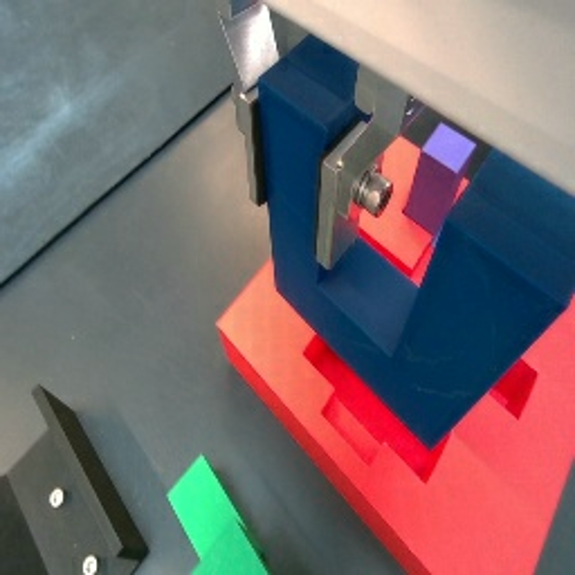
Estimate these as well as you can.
Would you say the surface at (322, 149) is behind the grip at (293, 183), depth-wise, from the camera's view? Answer yes or no.

no

Is the surface at (70, 297) in excess of 200mm from the lens? Answer yes or no.

yes

Is the surface at (335, 497) or the surface at (126, 317) the nearer one?

the surface at (335, 497)

Need depth of the surface at (421, 542) from the camera. (in millimetres)

207mm

Is the surface at (326, 546) more than 400mm from where the picture was taken? Answer yes or no.

no

